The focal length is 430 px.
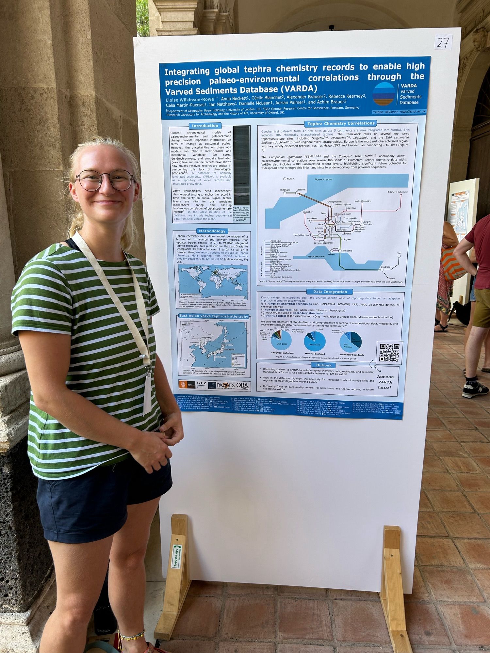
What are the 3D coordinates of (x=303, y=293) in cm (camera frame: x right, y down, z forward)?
(22, -13, 167)

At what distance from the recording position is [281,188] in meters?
1.59

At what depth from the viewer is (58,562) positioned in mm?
1175

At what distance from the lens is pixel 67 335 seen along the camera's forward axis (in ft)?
3.45

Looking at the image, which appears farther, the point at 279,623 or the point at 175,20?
the point at 175,20

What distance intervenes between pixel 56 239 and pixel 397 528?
6.07ft

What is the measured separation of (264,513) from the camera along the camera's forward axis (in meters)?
1.90

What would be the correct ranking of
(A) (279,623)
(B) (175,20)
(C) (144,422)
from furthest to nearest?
(B) (175,20) > (A) (279,623) > (C) (144,422)

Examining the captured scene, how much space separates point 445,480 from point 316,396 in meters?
1.75

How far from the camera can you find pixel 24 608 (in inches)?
63.6

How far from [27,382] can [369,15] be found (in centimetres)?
1053

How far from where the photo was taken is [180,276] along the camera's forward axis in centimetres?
171

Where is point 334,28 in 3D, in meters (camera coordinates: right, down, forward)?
(2.06, -6.85, 9.96)

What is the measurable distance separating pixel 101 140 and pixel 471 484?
9.79 feet

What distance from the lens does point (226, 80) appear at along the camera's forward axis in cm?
152

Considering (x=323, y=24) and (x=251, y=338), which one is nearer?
(x=251, y=338)

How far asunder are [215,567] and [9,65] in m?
2.25

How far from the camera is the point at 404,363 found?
169 centimetres

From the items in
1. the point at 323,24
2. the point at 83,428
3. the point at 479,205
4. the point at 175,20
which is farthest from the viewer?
the point at 323,24

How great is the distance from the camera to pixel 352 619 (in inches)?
73.4

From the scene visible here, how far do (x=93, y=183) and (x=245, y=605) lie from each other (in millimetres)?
1861

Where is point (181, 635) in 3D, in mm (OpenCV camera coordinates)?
(-263, 1287, 1805)
